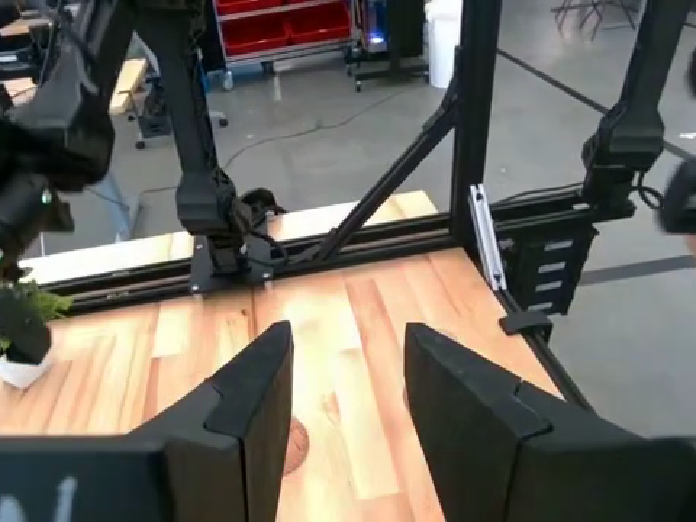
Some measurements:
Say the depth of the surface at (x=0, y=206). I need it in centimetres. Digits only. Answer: 30.6
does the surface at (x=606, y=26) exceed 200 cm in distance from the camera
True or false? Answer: true
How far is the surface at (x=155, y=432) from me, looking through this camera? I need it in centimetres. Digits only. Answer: 5.8
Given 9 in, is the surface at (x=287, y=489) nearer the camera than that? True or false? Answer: false
